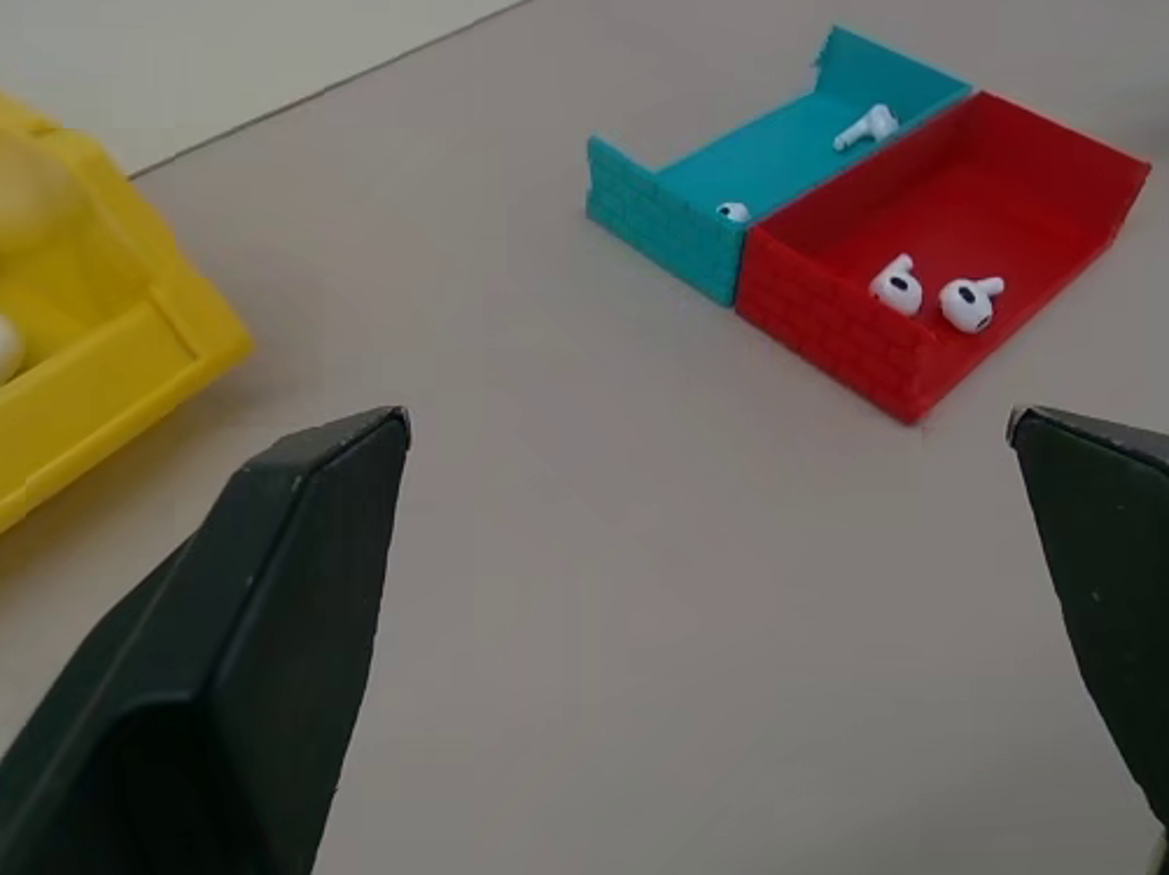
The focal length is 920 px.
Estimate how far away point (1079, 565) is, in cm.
8.8
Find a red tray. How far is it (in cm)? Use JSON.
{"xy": [992, 190], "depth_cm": 36.0}
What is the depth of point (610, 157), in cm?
31.4
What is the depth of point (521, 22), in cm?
45.0
